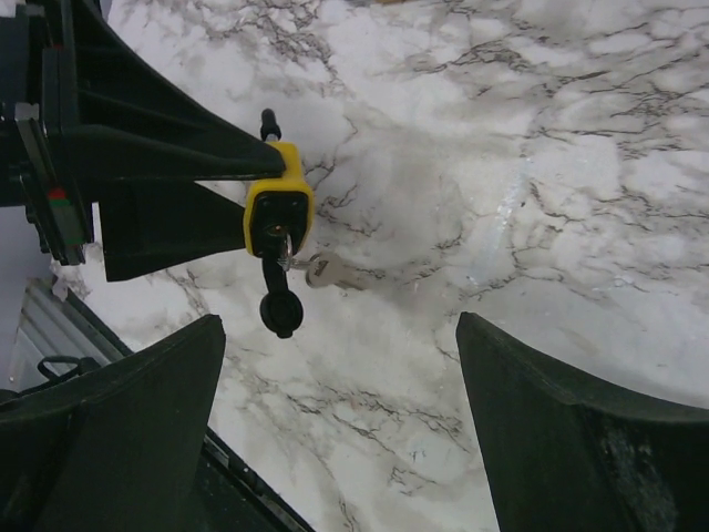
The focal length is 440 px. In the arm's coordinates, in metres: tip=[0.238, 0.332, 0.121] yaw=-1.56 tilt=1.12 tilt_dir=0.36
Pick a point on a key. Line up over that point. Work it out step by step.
Key: at (328, 270)
Where the gripper would land: (459, 326)
Offset right in the picture ≈ -0.072 m
Offset up in the picture ≈ 0.035 m
Picture right, in the arm's axes = (cos(yaw), sin(yaw)) = (cos(-1.56), sin(-1.56)) = (0.011, -1.000)
Picture up, in the arm's axes = (-sin(yaw), cos(yaw)) = (1.000, 0.011)
Move = offset right * picture right + offset up * picture up = -0.072 * (0.011, -1.000) + 0.035 * (1.000, 0.011) = (0.034, 0.072) m
Goal = tip + move = (0.238, 0.332) + (0.034, 0.072) = (0.272, 0.404) m
Length of the move = sqrt(0.034^2 + 0.072^2) = 0.080 m
Lined up before the move (within 0.02 m)? 0.080 >= 0.02, so no
